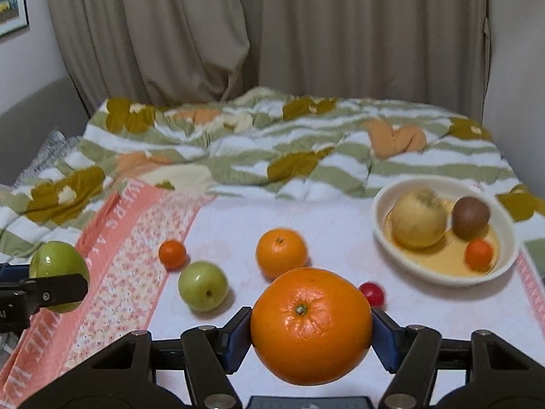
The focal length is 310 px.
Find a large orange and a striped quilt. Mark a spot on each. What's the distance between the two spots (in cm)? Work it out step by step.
Large orange: pixel (310, 322), depth ≈ 11.2 cm
Striped quilt: pixel (266, 143), depth ≈ 98.4 cm
Difference in the image plane ≈ 37.8 cm
Depth difference = 98.4 - 11.2 = 87.2 cm
Distance = √(difference in the image plane² + depth difference²) = √(37.8² + 87.2²) = 95.0 cm
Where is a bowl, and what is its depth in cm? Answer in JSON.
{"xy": [449, 188], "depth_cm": 42.2}
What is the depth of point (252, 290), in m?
0.34
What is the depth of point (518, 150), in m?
0.96
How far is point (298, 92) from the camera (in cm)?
140.5
